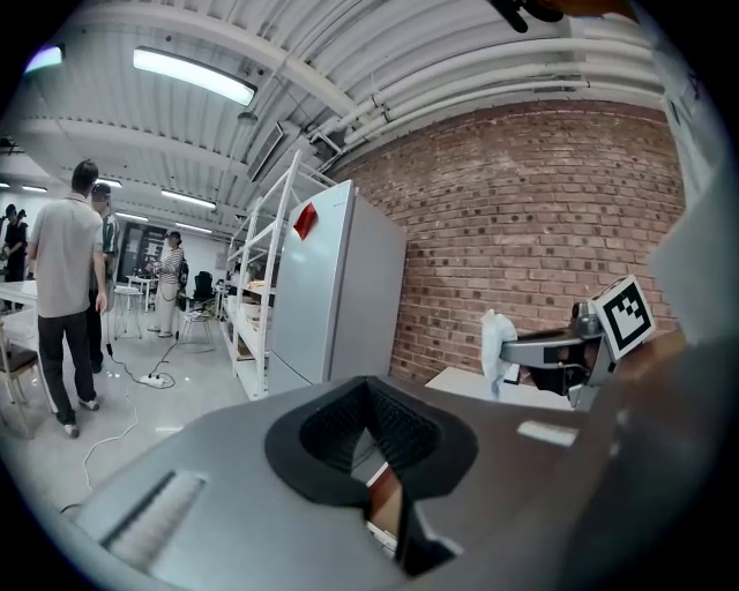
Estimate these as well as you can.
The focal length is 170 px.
pixel (476, 394) observed depth: 56.0 cm
pixel (260, 367) observed depth: 92.4 cm
pixel (303, 278) observed depth: 73.7 cm
pixel (512, 224) observed depth: 72.7 cm
pixel (240, 210) observed depth: 353.0 cm
pixel (352, 142) observed depth: 134.8 cm
